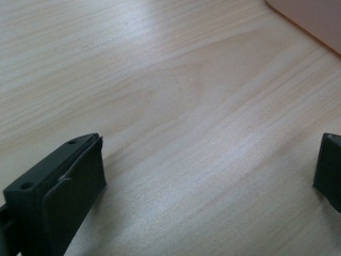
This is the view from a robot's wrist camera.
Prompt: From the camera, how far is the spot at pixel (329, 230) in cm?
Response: The spot at pixel (329, 230) lies at roughly 8.7cm from the camera.

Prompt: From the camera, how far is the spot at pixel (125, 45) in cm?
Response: The spot at pixel (125, 45) lies at roughly 13.8cm from the camera.

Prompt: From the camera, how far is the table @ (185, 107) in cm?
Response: The table @ (185, 107) lies at roughly 11.6cm from the camera.

